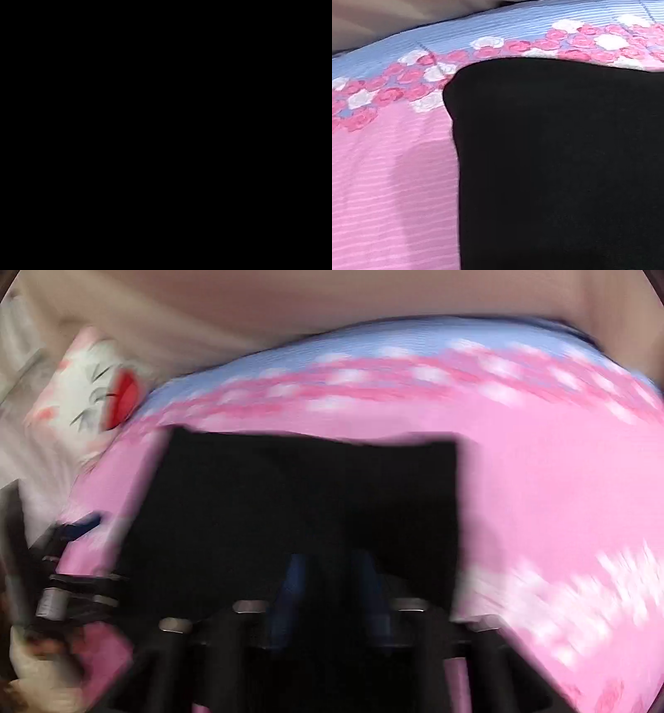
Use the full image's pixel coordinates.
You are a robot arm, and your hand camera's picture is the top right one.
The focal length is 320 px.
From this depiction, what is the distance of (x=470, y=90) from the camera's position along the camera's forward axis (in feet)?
0.641

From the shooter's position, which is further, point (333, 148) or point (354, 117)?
point (354, 117)

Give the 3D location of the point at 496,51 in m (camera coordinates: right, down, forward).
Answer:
(-0.001, -0.095, 0.355)

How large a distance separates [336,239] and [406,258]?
57 mm

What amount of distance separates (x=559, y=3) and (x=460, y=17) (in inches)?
5.57

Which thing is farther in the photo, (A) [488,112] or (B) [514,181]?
(A) [488,112]

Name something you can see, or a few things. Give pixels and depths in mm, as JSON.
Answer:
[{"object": "black pants", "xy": [663, 212], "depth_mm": 127}]

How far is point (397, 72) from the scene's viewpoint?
0.357 meters

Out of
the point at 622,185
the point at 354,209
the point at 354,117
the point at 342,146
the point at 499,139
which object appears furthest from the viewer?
the point at 354,117

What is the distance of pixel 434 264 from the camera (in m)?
0.165

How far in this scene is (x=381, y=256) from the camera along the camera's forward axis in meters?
0.173

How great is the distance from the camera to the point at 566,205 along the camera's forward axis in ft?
0.446

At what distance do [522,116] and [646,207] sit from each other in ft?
0.259

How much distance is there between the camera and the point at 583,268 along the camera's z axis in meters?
0.116

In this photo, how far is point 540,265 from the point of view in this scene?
0.120m

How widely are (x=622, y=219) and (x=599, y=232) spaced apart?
0.041ft

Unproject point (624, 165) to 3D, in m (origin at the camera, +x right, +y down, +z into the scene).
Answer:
(0.060, 0.013, 0.144)

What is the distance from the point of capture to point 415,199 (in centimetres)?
20.5
